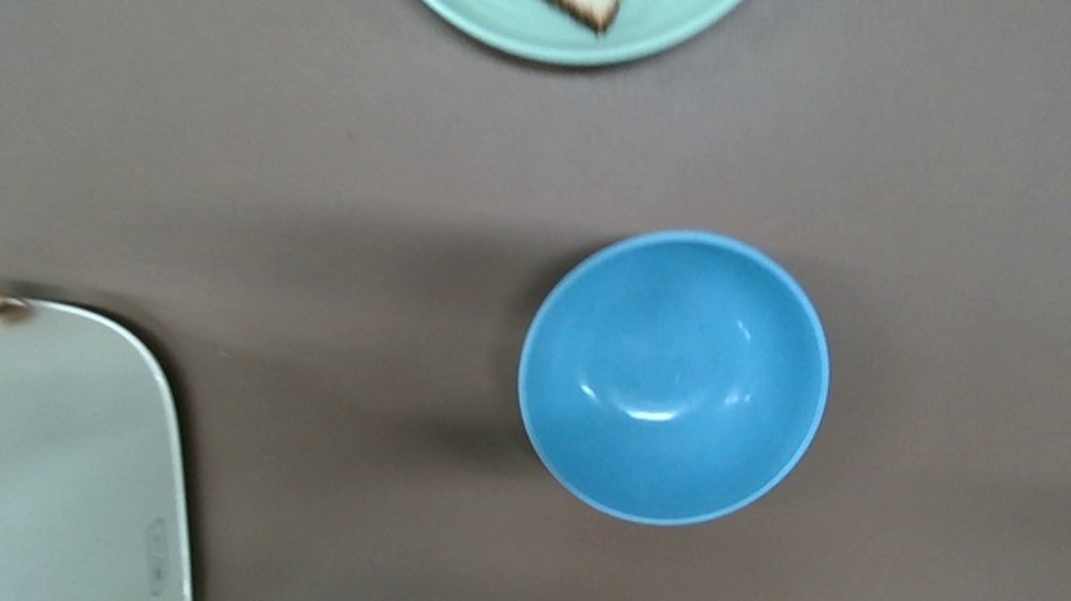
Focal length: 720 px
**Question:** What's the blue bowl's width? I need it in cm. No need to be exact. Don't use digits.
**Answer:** Thirteen centimetres

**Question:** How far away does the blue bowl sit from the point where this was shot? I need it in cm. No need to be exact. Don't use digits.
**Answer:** Thirty-six centimetres

